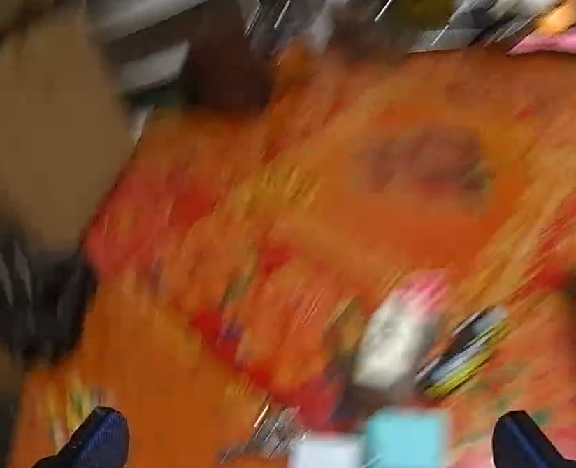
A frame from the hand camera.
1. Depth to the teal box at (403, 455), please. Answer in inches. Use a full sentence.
The teal box at (403, 455) lies at roughly 7.3 inches from the camera.
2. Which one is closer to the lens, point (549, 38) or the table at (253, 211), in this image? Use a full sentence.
Between point (549, 38) and the table at (253, 211), the lens is nearest to the table at (253, 211).
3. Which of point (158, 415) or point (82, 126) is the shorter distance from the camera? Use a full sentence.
Measured from the camera, the closer of point (158, 415) and point (82, 126) is point (158, 415).
